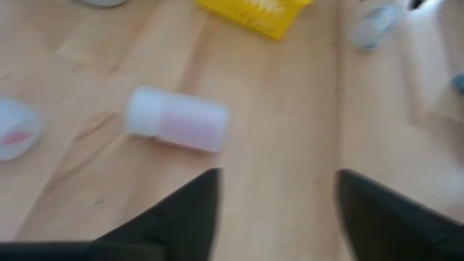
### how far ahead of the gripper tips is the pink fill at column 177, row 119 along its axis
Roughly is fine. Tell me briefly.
About 8 cm along the axis.

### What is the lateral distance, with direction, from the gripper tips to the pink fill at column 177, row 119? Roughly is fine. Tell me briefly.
Just about 6 cm to the left.

